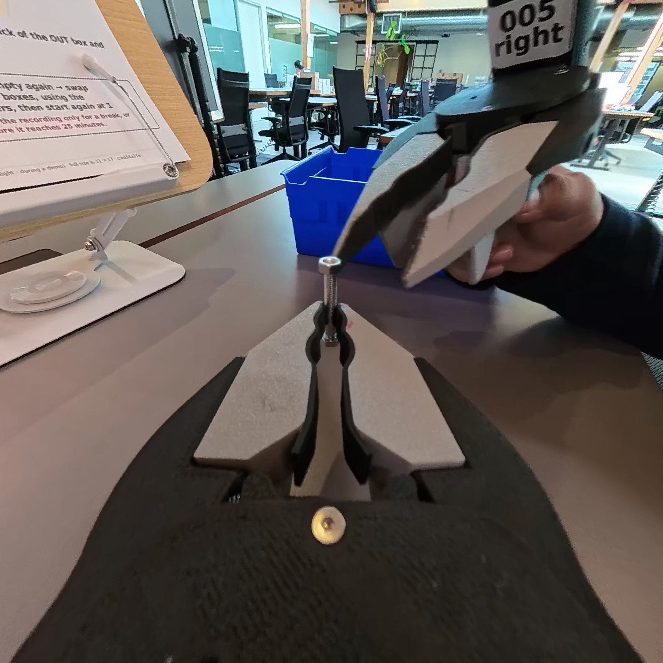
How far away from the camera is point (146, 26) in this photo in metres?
0.26

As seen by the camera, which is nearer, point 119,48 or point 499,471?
point 499,471

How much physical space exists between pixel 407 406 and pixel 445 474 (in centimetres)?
2.0

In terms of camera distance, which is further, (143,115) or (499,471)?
(143,115)

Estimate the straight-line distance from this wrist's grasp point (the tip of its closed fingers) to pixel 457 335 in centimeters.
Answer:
17.5

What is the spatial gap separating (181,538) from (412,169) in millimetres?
165

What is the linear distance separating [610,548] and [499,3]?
0.29m

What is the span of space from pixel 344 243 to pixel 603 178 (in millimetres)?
5760

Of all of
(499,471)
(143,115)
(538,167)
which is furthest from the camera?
(143,115)

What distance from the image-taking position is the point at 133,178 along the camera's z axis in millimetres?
222

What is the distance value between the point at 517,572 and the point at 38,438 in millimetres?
264

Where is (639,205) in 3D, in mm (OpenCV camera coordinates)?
(3083, -1263, 2783)

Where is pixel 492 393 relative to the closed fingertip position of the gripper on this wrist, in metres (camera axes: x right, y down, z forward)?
(0.129, 0.065, 0.070)

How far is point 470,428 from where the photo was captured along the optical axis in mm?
72

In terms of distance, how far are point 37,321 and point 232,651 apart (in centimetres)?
35.3

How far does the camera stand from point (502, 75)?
0.543 feet

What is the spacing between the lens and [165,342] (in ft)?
0.83

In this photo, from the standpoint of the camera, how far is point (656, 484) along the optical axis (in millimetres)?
174

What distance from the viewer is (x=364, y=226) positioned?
13.1 centimetres

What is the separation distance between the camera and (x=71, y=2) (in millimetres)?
217

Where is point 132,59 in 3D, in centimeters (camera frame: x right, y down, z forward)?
(-17.7, -24.3, 24.8)

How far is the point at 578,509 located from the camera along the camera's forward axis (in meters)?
0.16

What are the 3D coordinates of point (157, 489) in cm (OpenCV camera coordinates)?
(-3.7, 3.3, 5.9)

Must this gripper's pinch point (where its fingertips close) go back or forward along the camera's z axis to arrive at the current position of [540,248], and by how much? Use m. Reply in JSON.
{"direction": "forward", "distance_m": 0.059}

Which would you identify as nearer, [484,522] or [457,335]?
[484,522]

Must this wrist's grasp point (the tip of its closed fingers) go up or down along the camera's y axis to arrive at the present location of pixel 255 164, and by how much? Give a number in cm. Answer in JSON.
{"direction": "up", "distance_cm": 188.1}

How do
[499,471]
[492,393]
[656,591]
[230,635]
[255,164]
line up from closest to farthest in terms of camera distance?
[230,635], [499,471], [656,591], [492,393], [255,164]
